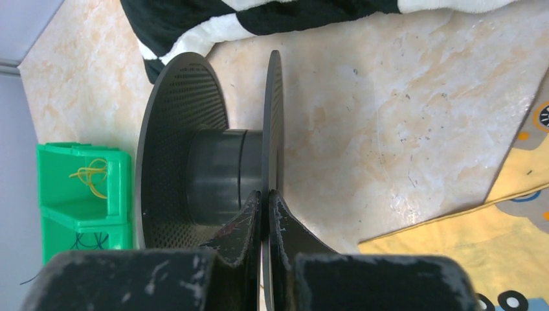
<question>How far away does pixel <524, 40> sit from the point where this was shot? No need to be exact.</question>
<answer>Around 9 inches.</answer>
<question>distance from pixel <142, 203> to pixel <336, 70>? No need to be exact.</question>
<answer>Around 9 inches.</answer>
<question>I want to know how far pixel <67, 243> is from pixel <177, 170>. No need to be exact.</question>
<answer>Around 20 inches.</answer>
